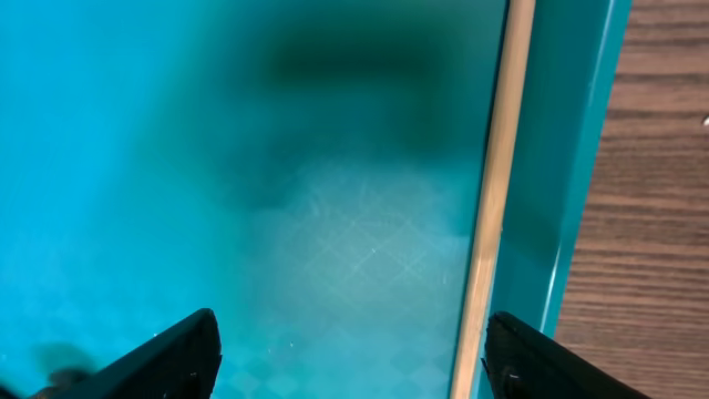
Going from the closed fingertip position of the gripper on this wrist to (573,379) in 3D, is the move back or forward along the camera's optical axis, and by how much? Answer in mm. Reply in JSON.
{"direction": "back", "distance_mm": 35}

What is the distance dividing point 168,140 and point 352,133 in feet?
0.199

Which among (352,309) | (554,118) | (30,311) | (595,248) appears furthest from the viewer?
(30,311)

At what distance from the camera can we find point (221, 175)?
12.0cm

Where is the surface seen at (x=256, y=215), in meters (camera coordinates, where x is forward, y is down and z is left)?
(0.125, 0.006, 0.033)

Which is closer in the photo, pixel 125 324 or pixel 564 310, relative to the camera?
pixel 564 310

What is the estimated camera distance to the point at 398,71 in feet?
0.329

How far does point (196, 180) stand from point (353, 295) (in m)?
0.069

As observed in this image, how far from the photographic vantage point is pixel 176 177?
12.2cm

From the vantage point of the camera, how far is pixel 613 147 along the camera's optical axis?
0.337ft

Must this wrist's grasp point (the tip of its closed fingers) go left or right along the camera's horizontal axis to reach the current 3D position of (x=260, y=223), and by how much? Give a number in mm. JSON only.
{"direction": "left", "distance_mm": 31}

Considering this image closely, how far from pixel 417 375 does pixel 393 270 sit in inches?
2.05

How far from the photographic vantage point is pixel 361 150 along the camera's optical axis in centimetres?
11.1

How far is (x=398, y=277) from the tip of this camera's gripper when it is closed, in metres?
0.038

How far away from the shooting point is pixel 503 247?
4.61 inches

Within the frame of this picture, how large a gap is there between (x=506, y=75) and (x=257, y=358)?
14.3cm

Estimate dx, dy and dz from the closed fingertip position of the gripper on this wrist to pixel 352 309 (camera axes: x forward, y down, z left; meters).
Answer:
(0.042, 0.008, -0.001)

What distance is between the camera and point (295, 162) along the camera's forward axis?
4.52 inches

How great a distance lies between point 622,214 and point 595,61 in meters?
0.052

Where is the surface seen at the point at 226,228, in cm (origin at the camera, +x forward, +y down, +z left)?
(12.9, 1.1, 4.5)

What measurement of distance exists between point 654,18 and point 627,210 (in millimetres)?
54

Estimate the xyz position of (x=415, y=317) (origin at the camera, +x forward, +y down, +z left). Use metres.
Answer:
(0.135, 0.045, -0.024)

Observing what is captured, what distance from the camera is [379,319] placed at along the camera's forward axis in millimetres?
137

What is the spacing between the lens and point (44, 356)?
0.170 metres

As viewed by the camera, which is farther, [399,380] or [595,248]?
[399,380]

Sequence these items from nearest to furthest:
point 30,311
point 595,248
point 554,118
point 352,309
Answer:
point 554,118, point 595,248, point 352,309, point 30,311
